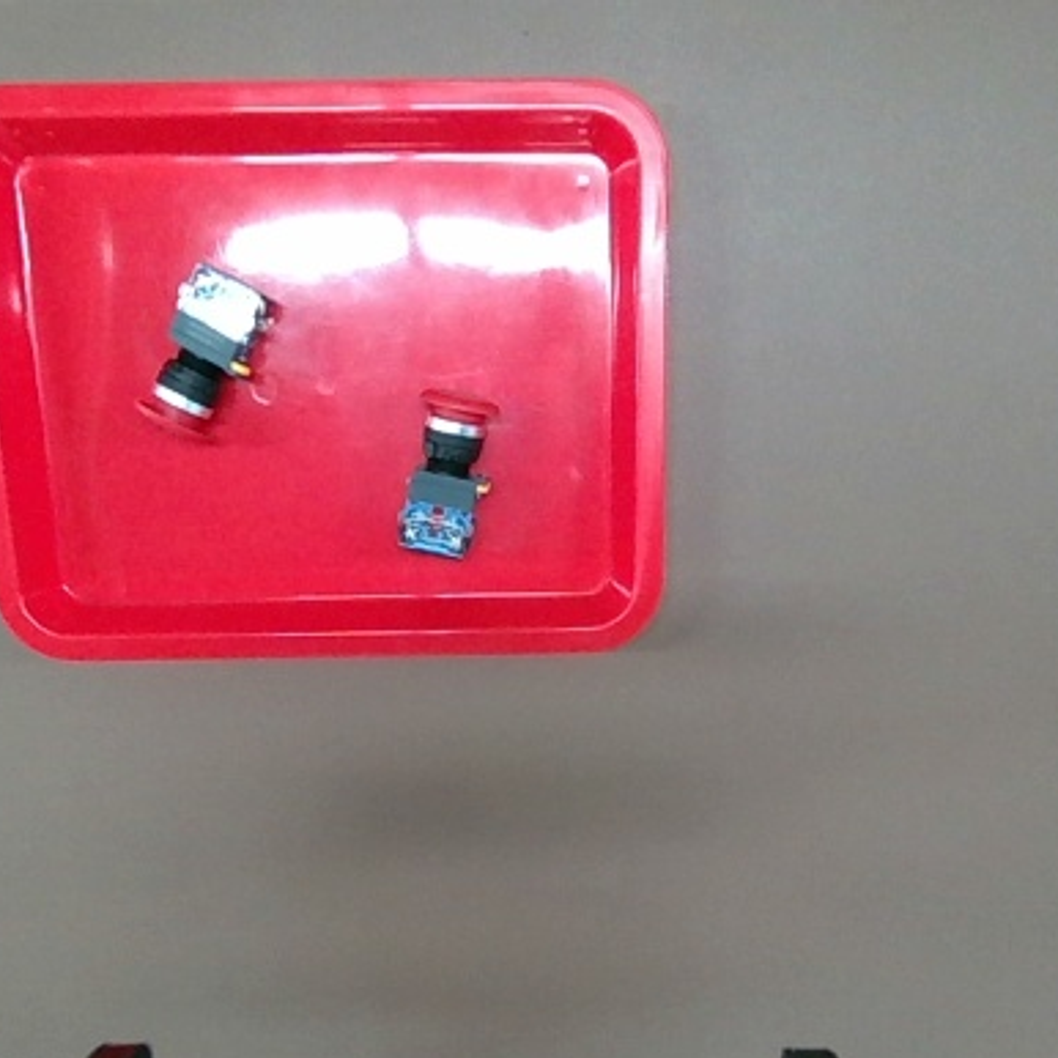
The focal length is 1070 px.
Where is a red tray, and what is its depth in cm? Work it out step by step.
Location: (448, 234)
Edge pixels: (299, 86), (304, 653)
Size in pixels = √((304 - 299)² + (653 - 86)²) = 567 px
Physical size ≈ 26.0 cm
Distance = focal length × physical size / size in pixels = 1070 × 26.0 / 567 = 49.1 cm
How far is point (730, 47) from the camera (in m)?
0.495
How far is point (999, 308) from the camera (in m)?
0.527
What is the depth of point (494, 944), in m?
0.608
